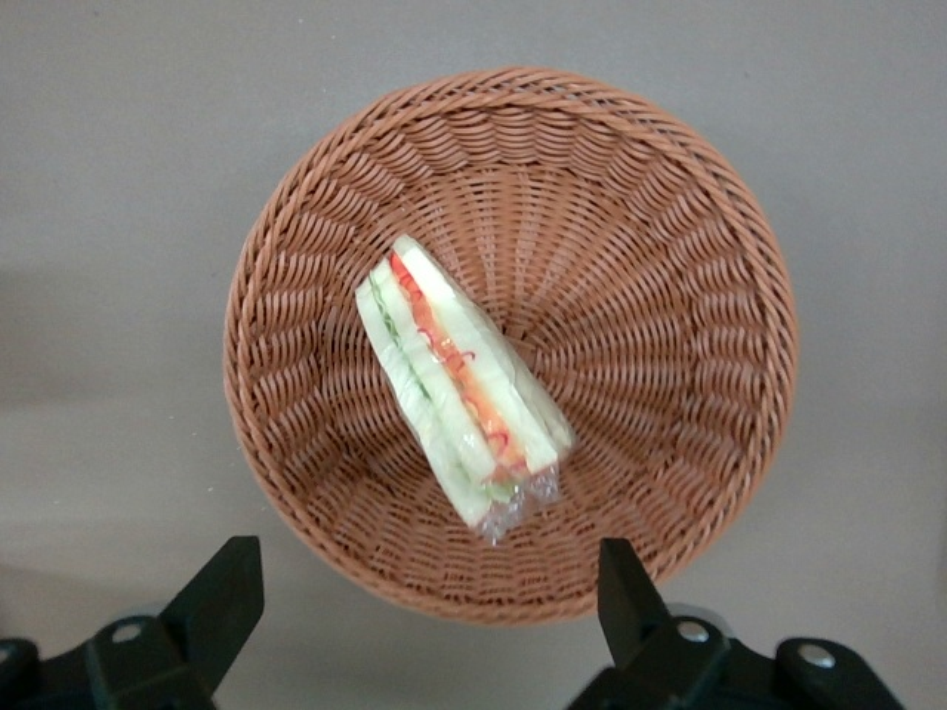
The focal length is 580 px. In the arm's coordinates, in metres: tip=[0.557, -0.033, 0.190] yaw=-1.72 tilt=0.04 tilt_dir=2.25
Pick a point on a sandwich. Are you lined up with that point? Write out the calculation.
Sandwich: pixel (457, 389)
Going straight down, the gripper lands at: (452, 453)
Error right in the image ≈ 0.002 m
Error up in the image ≈ 0.023 m
Image right, in the arm's axes = (cos(yaw), sin(yaw)) = (cos(-1.72), sin(-1.72)) = (-0.149, -0.989)
Image up, in the arm's axes = (-sin(yaw), cos(yaw)) = (0.989, -0.149)
Move = error right × image right + error up × image up = 0.002 × (-0.149, -0.989) + 0.023 × (0.989, -0.149) = (0.022, -0.005) m
New position = tip + move = (0.557, -0.033) + (0.022, -0.005) = (0.579, -0.038) m
Length of the move = √(0.022² + (-0.005)²) = 0.023 m
Lined up (within 0.02 m)? 0.023 ≥ 0.02, so no
